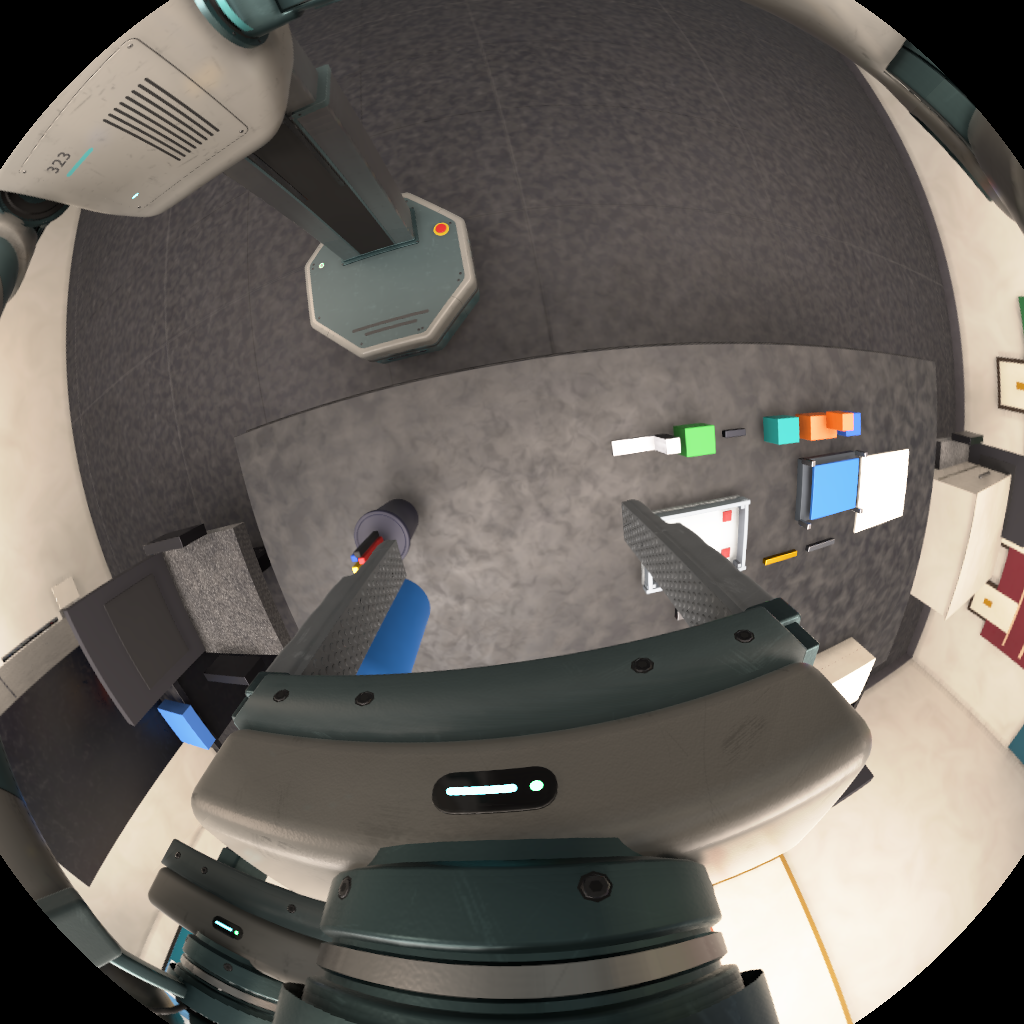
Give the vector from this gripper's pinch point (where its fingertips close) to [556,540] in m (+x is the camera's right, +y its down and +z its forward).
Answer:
(0.081, 0.036, 0.459)

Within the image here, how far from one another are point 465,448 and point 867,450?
3.166 ft

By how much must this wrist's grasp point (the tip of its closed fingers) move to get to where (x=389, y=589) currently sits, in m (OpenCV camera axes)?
(-0.062, 0.024, -0.027)

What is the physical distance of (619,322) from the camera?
47.81 inches

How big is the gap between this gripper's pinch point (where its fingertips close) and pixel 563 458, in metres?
0.438

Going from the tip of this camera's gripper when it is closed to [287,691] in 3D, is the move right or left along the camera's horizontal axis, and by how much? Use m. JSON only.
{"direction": "left", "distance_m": 0.054}

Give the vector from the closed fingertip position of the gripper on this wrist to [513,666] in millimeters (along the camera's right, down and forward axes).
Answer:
(1, 17, -134)

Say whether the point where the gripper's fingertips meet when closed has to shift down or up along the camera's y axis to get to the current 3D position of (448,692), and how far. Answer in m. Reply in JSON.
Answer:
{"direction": "down", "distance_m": 0.021}

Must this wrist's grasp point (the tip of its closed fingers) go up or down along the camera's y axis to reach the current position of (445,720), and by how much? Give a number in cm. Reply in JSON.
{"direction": "down", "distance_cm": 2.3}

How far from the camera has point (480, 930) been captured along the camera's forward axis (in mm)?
19

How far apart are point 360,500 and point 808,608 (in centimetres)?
109.8

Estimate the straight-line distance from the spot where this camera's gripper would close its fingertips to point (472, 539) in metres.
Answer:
0.464

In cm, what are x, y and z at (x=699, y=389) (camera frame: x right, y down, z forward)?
(33.8, -22.1, 58.7)

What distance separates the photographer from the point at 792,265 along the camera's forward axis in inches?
42.99

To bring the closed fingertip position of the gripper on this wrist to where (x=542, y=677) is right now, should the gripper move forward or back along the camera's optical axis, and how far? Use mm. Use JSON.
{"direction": "back", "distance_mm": 138}

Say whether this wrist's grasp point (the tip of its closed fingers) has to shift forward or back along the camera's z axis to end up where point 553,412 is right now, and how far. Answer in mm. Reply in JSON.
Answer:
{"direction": "forward", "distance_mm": 393}

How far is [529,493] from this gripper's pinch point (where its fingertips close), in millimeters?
437

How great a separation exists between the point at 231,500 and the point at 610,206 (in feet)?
6.774

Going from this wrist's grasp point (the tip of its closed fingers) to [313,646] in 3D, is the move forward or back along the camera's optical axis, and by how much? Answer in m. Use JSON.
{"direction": "back", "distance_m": 0.099}

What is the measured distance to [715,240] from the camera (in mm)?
1089
